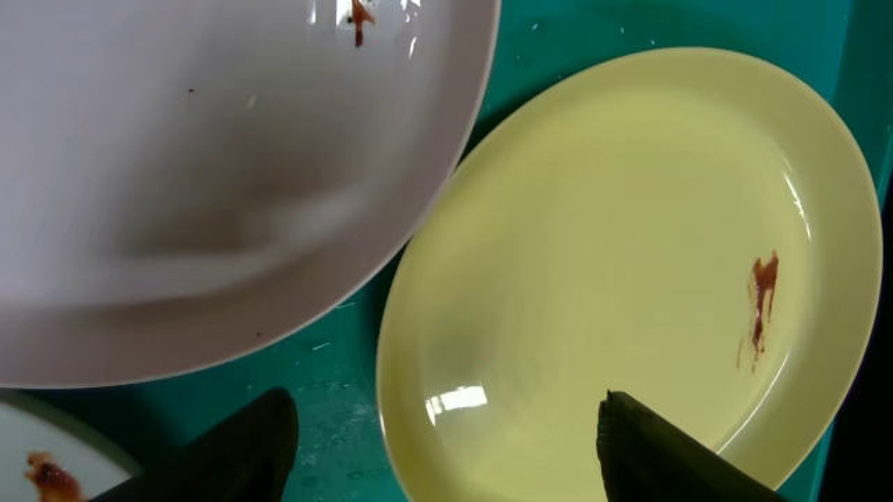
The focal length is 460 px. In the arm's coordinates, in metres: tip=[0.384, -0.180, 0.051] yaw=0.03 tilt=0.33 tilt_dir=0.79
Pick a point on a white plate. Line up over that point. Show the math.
White plate: pixel (209, 166)
Where the gripper would land: (409, 325)
Offset right in the image ≈ -0.053 m
Offset up in the image ≈ 0.049 m
Image right, in the arm's axes = (cos(yaw), sin(yaw)) = (cos(0.03), sin(0.03)) = (1.000, 0.030)
Image up, in the arm's axes = (-sin(yaw), cos(yaw)) = (-0.030, 1.000)
Move = offset right × image right + offset up × image up = -0.053 × (1.000, 0.030) + 0.049 × (-0.030, 1.000) = (-0.054, 0.047) m
Goal = tip + move = (0.384, -0.180) + (-0.054, 0.047) = (0.330, -0.133) m
Length of the move = √((-0.054)² + 0.047²) = 0.072 m
Already lined up (within 0.02 m)? 0.072 ≥ 0.02, so no
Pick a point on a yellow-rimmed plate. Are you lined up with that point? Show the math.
Yellow-rimmed plate: pixel (613, 251)
Where the gripper would land: (409, 325)
Offset right in the image ≈ 0.072 m
Offset up in the image ≈ 0.020 m
Image right, in the arm's axes = (cos(yaw), sin(yaw)) = (cos(0.03), sin(0.03)) = (1.000, 0.030)
Image up, in the arm's axes = (-sin(yaw), cos(yaw)) = (-0.030, 1.000)
Move = offset right × image right + offset up × image up = 0.072 × (1.000, 0.030) + 0.020 × (-0.030, 1.000) = (0.071, 0.022) m
Goal = tip + move = (0.384, -0.180) + (0.071, 0.022) = (0.455, -0.158) m
Length of the move = √(0.071² + 0.022²) = 0.074 m
Lined up (within 0.02 m)? 0.074 ≥ 0.02, so no
